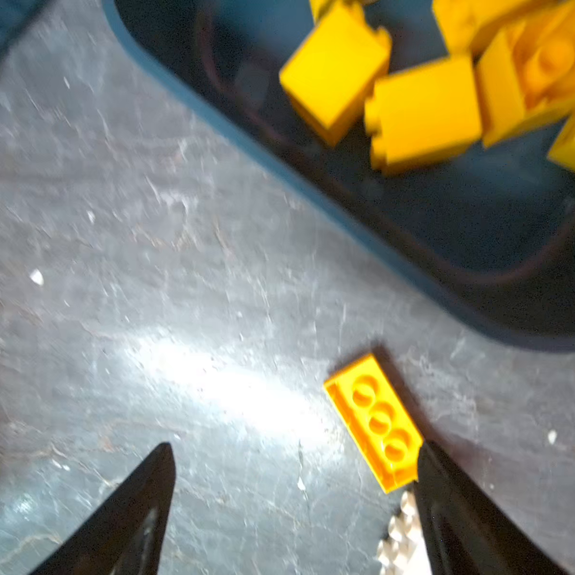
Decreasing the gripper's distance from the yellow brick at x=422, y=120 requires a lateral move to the right.
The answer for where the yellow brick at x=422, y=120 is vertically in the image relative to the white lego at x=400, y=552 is up.
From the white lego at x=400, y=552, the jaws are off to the left as seen in the photo.
